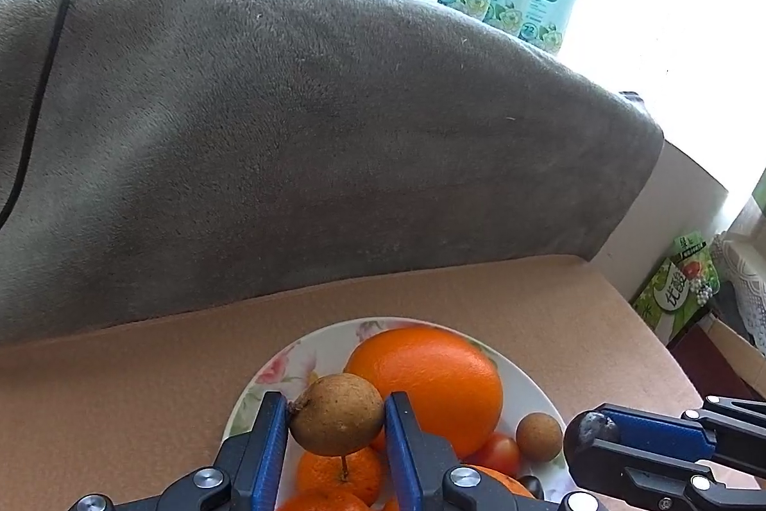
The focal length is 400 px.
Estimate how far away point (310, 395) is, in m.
0.115
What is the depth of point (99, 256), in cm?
14.7
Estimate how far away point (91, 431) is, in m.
0.160
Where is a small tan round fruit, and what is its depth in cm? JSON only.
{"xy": [338, 415], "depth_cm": 10.9}
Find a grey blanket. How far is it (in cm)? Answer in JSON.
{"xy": [246, 128], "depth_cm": 14.3}
